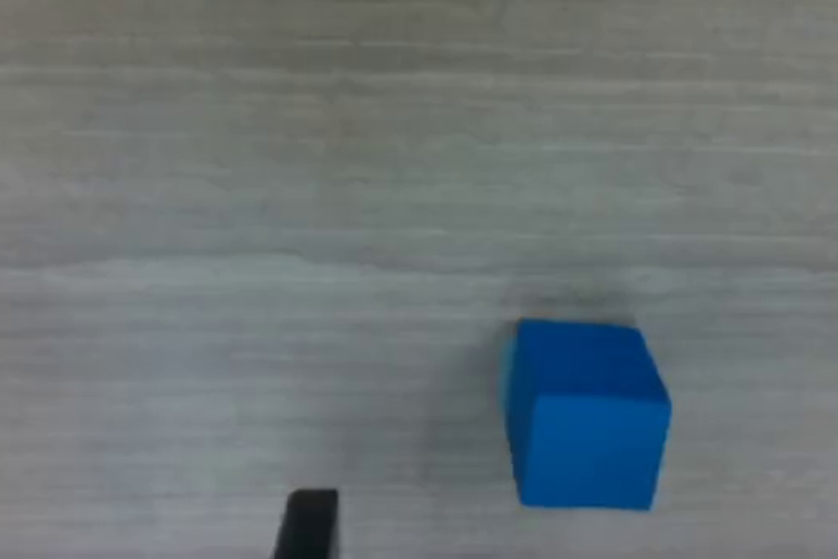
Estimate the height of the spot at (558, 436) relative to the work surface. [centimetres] 2.6
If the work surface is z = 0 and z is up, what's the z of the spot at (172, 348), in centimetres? 0.0
